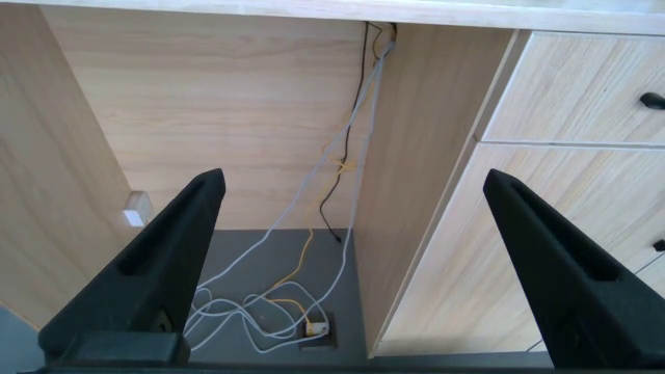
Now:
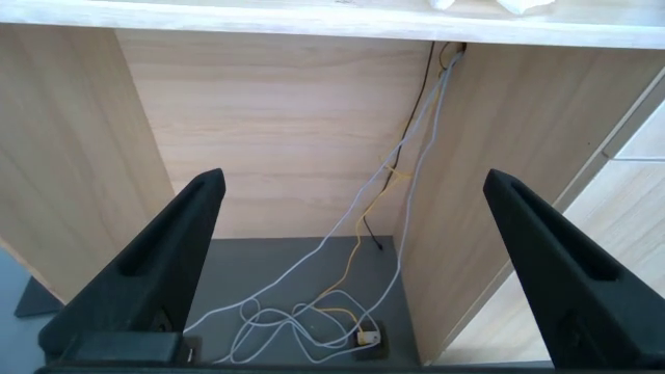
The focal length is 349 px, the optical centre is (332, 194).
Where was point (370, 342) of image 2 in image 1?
[318, 333]
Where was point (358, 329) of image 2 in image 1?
[306, 320]
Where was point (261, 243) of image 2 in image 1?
[219, 234]
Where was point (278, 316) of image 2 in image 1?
[229, 306]
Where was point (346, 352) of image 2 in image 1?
[293, 343]
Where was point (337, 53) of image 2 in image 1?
[271, 42]
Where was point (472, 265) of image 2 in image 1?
[397, 255]
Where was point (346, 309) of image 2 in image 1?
[294, 299]
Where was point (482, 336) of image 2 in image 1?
[414, 327]
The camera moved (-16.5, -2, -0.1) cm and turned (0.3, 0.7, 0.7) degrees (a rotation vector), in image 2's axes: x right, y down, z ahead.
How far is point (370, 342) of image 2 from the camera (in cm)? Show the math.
Match in image 1: (318, 333)
Lens distortion: small
With the camera's turn undone = (318, 333) rotated by (-0.3, -0.7, -0.7) degrees = (315, 335)
Shift in x = 315 - 370 = -55 px
Pixels from centre = 315 - 332 = -17 px
Depth = (focal length * move right - pixels from centre * move ahead) / shift = (349 * (-16.5) - (-17) * (-0.1)) / (-55) = (-5758.5 - 1.7) / (-55) = -5760.2 / (-55) = 104.7 cm
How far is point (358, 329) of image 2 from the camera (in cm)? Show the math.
Match in image 1: (306, 320)
Lens distortion: small
With the camera's turn undone = (306, 320) rotated by (-0.3, -0.7, -0.7) degrees = (303, 323)
Shift in x = 303 - 358 = -55 px
Pixels from centre = 303 - 332 = -29 px
Depth = (focal length * move right - pixels from centre * move ahead) / shift = (349 * (-16.5) - (-29) * (-0.1)) / (-55) = (-5758.5 - 2.9) / (-55) = -5761.4 / (-55) = 104.8 cm
